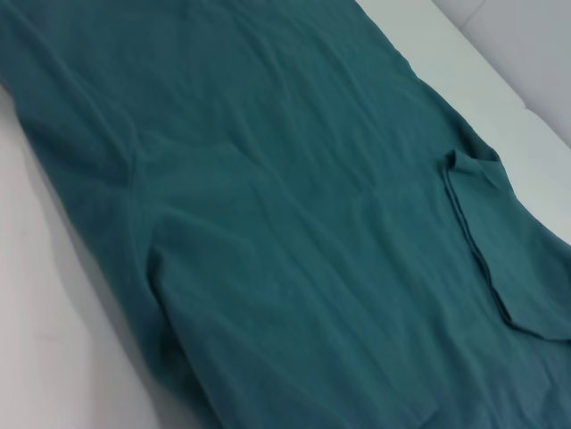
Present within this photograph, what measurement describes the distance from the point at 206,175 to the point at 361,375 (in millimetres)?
133

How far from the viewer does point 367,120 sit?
472 millimetres

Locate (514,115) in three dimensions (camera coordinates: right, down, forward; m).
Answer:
(0.334, -0.146, 0.781)

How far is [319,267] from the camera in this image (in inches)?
11.96

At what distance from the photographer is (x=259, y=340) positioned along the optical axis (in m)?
0.241

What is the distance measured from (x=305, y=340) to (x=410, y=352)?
73 mm

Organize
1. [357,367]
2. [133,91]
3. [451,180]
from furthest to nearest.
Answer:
[451,180] > [133,91] > [357,367]

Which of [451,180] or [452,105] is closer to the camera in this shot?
[451,180]

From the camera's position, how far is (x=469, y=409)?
0.957ft

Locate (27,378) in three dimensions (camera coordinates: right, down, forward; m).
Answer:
(-0.086, 0.054, 0.186)

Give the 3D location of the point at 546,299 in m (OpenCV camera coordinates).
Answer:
(0.211, 0.065, 0.434)

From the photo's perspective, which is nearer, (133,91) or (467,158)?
(133,91)

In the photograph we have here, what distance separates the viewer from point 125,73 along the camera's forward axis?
1.075ft

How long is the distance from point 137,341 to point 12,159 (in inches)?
3.96

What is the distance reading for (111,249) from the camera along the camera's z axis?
0.768ft

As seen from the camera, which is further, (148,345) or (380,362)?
(380,362)

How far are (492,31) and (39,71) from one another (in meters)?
0.831

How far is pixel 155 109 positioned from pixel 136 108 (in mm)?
13

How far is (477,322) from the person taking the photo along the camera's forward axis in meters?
0.354

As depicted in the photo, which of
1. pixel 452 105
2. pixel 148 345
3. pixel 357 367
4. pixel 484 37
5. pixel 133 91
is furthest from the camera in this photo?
pixel 484 37

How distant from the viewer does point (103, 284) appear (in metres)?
0.227

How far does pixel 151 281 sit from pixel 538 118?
79.0 centimetres

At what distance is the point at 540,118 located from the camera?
2.856ft
